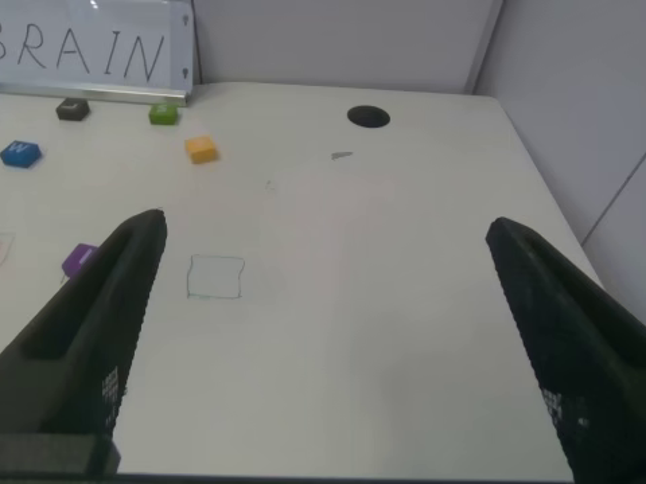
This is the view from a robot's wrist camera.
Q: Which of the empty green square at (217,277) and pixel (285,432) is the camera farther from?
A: the empty green square at (217,277)
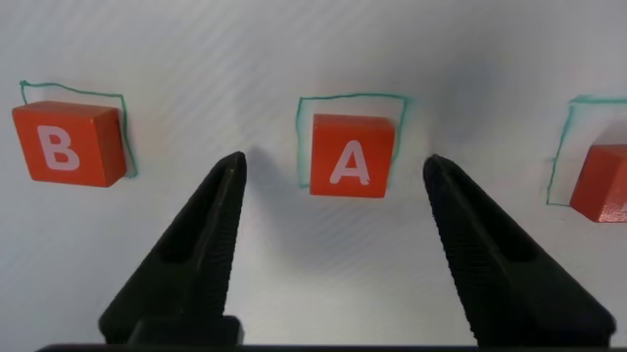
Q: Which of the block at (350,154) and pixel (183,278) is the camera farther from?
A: the block at (350,154)
